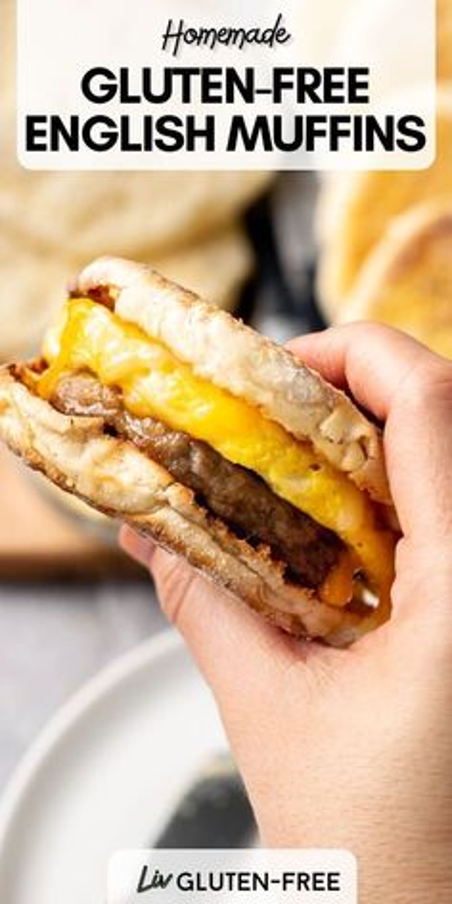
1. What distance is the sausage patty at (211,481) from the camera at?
That's 49.1 cm.
